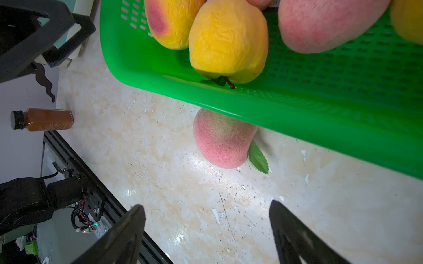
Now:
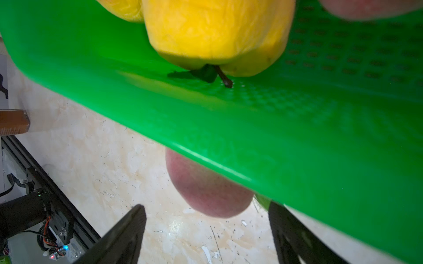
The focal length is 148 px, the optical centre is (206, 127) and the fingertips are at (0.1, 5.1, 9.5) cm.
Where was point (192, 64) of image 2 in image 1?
[213, 76]
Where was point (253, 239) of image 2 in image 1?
[249, 198]
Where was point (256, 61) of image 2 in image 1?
[247, 75]
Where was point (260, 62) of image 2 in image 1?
[250, 75]
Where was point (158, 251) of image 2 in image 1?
[177, 218]
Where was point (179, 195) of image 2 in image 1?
[196, 170]
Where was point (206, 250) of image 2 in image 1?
[215, 212]
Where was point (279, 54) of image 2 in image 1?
[260, 71]
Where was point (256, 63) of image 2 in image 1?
[247, 76]
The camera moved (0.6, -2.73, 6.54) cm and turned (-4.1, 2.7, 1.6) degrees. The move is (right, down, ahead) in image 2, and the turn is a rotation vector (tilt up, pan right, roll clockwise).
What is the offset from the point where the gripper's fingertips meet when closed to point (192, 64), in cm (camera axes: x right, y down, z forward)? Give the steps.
Same point in image 1: (213, 76)
Lens distortion: small, but non-square pixels can throw off triangulation
Depth by eye ≈ 7.5 cm
Right of the camera ≈ -0.7 cm
Down from the camera ≈ -3.0 cm
Offset = (right, down, depth) - fingertips = (-0.7, -3.0, 7.5) - (0.1, 5.1, 9.5) = (-0.8, -8.1, -2.0) cm
Between the fingers? no
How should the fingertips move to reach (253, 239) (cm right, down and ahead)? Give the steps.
Same point in image 1: (249, 198)
Lens distortion: small
Corrected for the turn = (249, 198) rotated by (4.1, -2.7, -1.6) degrees = (242, 184)
Parallax in y = 184 - 239 = -55 px
Pixels from centre = 184 - 127 = 57 px
Depth = (focal length × move down - pixels from centre × move ahead) / parallax = (148 × (-2.73) - 57 × 6.54) / (-55) = (-404.04 - 372.78) / (-55) = -776.82 / (-55) = 14.1 cm
Right of the camera ≈ 4.5 cm
Down from the camera ≈ 10.0 cm
Offset = (right, down, depth) - fingertips = (4.5, 10.0, 14.1) - (0.1, 5.1, 9.5) = (4.4, 4.9, 4.6) cm
Between the fingers? no
